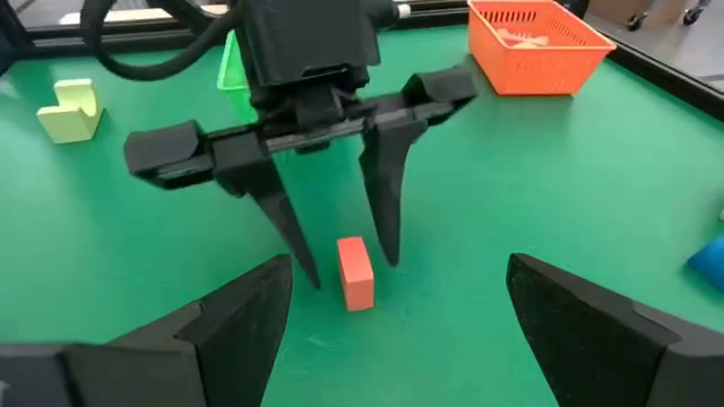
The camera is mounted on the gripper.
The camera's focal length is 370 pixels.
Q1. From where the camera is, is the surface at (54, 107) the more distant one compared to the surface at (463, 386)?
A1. Yes.

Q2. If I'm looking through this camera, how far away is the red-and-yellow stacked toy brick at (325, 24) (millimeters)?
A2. I don't see any red-and-yellow stacked toy brick in this image.

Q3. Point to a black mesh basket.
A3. There isn't a black mesh basket in this view.

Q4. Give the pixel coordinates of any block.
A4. (355, 273)

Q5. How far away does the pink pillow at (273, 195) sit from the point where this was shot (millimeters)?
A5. There isn't a pink pillow in this view.

